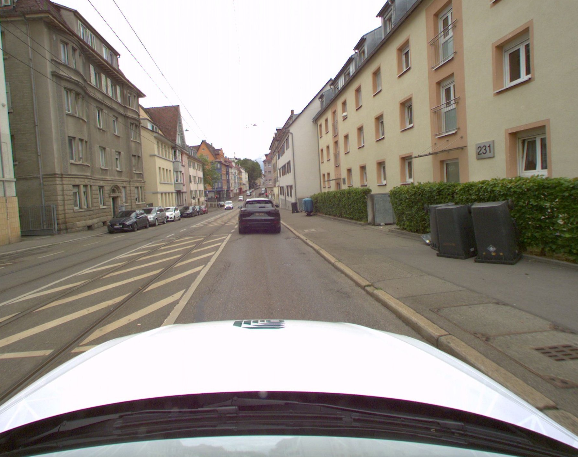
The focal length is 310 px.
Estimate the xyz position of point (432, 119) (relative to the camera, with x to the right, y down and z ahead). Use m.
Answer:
(5.75, -4.41, 13.17)

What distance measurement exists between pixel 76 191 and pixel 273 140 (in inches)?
1614

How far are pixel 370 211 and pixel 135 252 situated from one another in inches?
373

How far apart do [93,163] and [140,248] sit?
16022mm

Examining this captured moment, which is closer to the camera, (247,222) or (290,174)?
(247,222)

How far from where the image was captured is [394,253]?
746 centimetres

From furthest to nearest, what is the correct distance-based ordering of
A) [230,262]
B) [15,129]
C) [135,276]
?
1. [15,129]
2. [230,262]
3. [135,276]

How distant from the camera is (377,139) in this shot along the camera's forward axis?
18.9m

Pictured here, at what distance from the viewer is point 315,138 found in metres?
34.9

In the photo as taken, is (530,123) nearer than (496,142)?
Yes

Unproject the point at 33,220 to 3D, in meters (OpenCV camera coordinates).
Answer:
(-16.07, -0.43, 17.99)

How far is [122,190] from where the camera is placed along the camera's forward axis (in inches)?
1108

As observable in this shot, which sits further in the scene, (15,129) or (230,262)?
(15,129)

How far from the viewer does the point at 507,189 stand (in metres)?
6.12

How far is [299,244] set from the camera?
10.9 metres

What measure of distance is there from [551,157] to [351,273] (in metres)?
6.40

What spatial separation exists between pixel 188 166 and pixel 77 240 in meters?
42.6

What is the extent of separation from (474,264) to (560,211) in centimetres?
141

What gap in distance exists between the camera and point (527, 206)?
587cm

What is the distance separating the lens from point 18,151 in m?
17.3

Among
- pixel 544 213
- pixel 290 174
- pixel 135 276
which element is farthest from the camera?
pixel 290 174

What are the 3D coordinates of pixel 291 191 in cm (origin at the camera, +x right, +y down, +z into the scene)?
(11, -432, 3678)

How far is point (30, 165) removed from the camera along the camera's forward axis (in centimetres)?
1757
